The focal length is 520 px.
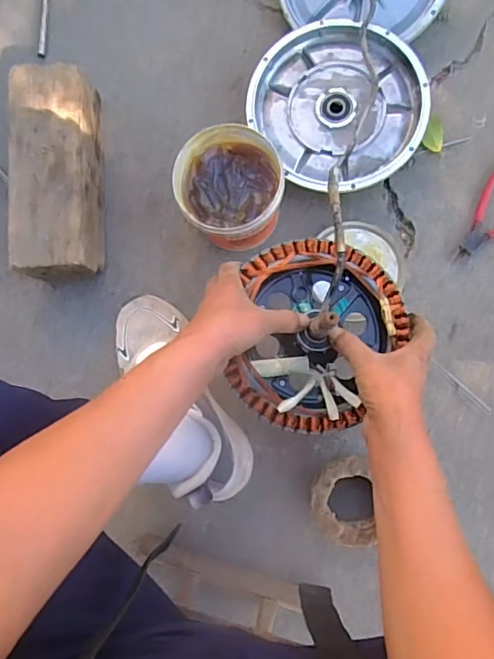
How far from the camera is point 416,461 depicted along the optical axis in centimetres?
39.5

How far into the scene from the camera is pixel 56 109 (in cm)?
62.0

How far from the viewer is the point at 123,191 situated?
0.694 meters

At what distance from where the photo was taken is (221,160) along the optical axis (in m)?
0.609

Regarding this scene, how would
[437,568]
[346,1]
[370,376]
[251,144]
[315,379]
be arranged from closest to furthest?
[437,568] < [370,376] < [315,379] < [251,144] < [346,1]

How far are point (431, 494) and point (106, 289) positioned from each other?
476 millimetres

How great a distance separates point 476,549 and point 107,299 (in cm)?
55.3

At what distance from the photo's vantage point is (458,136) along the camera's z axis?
26.00 inches

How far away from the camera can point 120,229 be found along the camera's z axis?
0.690 metres

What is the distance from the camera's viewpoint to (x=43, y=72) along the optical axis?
0.628 m

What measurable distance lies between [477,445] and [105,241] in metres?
0.539

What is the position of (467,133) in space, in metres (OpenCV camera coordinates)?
(0.281, -0.251, 0.659)

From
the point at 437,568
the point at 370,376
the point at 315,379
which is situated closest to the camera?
the point at 437,568

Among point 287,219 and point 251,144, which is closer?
point 251,144

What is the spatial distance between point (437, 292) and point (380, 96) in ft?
0.829

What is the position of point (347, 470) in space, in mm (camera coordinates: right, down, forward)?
(115, 162, 592)

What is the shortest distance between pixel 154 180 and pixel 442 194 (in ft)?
1.231

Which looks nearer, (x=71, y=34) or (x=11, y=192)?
(x=11, y=192)

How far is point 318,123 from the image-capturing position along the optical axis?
64.4 centimetres

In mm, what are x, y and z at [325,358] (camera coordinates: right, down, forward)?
(81, 30, 529)

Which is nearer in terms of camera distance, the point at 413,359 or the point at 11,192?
the point at 413,359

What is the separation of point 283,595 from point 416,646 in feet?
1.022

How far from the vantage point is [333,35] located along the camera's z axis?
2.135 feet
